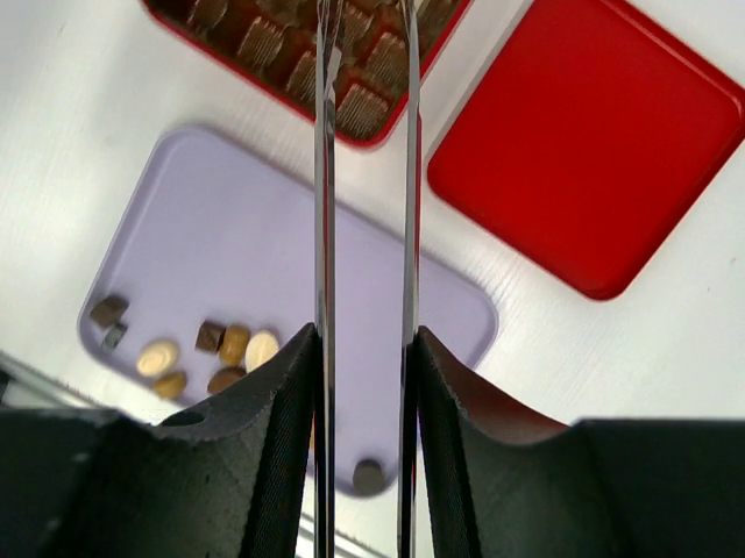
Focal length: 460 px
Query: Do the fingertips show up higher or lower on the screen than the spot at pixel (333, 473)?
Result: higher
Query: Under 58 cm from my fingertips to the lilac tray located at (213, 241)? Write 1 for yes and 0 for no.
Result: 1
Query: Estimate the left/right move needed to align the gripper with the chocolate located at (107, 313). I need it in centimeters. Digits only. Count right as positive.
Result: -21.5
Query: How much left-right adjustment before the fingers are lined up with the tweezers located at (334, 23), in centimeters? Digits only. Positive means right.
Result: -2.7
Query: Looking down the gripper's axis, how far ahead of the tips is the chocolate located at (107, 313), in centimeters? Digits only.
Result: 13.1
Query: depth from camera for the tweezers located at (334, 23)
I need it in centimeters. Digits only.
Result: 32.4
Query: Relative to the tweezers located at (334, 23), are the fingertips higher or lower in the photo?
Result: lower
